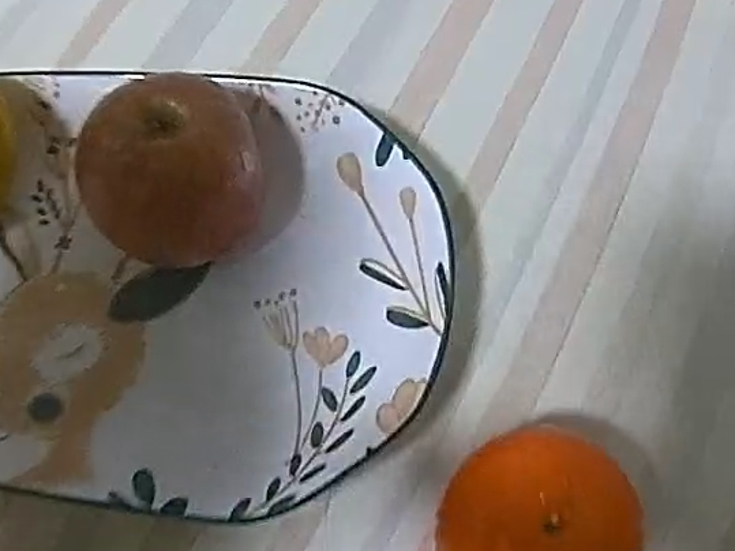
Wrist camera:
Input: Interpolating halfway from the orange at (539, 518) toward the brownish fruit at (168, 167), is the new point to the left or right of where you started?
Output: left
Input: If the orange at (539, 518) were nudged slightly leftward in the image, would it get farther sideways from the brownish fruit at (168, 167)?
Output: no
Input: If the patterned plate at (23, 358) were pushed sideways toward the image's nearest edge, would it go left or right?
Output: left
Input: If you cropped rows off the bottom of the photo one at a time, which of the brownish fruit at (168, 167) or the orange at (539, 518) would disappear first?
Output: the orange
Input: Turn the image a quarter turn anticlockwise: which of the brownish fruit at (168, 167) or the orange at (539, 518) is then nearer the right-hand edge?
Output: the orange
